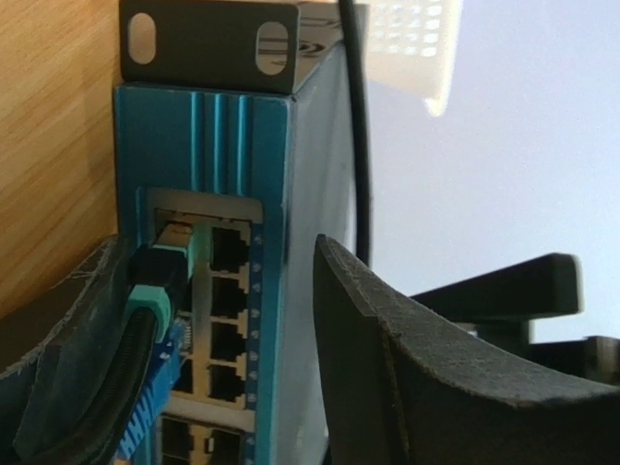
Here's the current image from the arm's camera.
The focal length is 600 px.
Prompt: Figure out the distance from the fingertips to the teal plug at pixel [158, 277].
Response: Estimated at 2.5 centimeters.

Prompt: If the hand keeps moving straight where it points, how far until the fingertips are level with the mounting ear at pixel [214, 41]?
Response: 2.7 centimeters forward.

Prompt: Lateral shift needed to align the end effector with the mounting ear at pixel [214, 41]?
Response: From here, 0.3 centimeters left.

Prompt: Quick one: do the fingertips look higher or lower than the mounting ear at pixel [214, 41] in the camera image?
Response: The fingertips are lower in the camera image.

